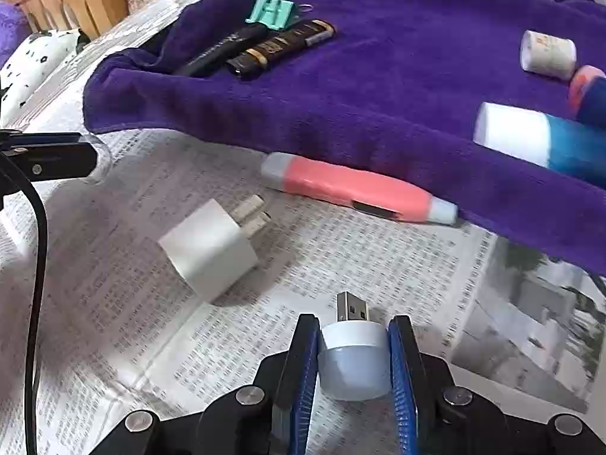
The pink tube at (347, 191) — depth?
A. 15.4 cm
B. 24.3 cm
A.

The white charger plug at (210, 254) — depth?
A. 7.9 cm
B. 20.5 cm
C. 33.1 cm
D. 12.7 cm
D.

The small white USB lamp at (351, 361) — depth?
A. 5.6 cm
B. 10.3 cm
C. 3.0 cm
B.

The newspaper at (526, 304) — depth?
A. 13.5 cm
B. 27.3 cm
A.

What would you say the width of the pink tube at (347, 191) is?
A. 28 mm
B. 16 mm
B.

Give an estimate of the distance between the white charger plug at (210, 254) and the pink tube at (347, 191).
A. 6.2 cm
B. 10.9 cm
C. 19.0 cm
A.

